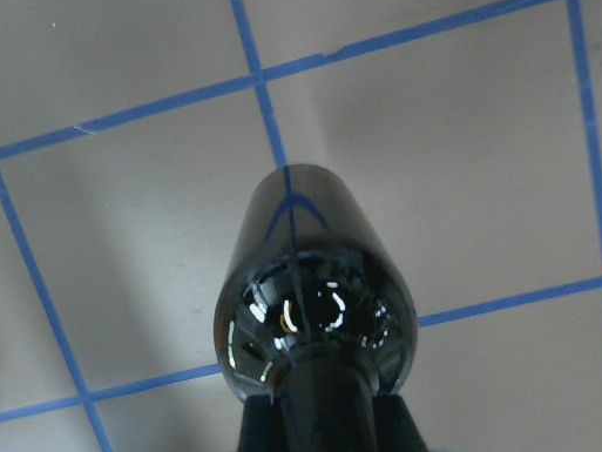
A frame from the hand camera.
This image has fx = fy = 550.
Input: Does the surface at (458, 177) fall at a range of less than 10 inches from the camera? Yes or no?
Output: no
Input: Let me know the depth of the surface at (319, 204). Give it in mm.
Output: roughly 223 millimeters
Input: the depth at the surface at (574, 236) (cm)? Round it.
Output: roughly 46 centimeters
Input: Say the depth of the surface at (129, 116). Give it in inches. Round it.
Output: roughly 18 inches
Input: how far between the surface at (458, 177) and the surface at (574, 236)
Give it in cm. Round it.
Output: roughly 11 centimeters
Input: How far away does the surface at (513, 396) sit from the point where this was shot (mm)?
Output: roughly 498 millimeters
